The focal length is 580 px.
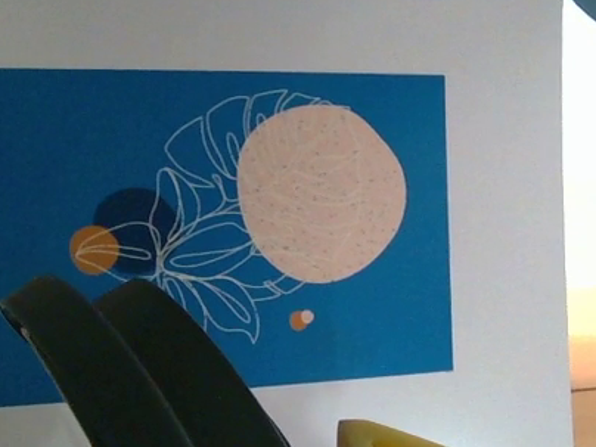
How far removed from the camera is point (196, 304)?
743 mm

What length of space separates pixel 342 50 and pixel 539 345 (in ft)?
1.675

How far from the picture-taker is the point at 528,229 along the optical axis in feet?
2.841

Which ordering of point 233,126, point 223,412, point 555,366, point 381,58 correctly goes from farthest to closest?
1. point 555,366
2. point 381,58
3. point 233,126
4. point 223,412

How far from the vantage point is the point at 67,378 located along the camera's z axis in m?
0.073

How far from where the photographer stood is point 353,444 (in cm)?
8.0

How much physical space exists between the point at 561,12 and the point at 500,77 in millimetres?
137

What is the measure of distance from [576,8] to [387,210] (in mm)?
1983

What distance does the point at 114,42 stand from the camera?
0.726 metres

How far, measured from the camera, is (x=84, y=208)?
711 mm

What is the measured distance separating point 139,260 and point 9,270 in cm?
15.8

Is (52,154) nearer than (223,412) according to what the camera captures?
No

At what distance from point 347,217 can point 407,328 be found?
176mm

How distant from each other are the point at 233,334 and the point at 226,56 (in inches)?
14.32

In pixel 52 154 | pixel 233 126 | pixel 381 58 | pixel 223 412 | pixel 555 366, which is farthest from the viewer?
pixel 555 366

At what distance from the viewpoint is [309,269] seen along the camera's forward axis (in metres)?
0.783

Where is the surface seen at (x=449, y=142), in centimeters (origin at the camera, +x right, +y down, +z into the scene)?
(21.2, -11.4, 83.6)

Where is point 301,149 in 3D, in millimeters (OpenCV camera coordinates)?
(4, -98, 783)

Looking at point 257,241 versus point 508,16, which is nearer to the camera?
point 257,241

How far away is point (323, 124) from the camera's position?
2.596 ft

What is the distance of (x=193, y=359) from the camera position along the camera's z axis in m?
0.089

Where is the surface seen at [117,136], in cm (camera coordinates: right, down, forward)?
(-23.0, -11.0, 72.4)

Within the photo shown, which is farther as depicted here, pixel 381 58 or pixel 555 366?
pixel 555 366
